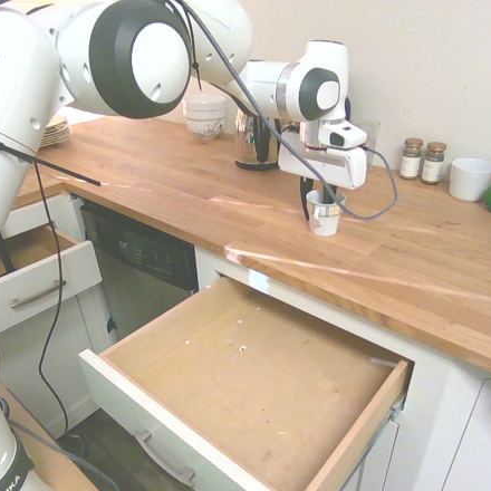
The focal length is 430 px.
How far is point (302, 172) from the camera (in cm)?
90.4
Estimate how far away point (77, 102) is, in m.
0.445
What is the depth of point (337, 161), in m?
0.836
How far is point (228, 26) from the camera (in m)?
0.511
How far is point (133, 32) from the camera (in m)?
0.372
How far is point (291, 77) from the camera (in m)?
0.710
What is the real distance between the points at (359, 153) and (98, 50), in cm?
54.6
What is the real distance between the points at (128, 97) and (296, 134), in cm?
55.6
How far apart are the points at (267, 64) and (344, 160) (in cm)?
22.1
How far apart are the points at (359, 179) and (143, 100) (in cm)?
52.0
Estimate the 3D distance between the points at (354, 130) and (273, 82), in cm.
18.6
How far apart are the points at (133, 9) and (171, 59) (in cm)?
4.9
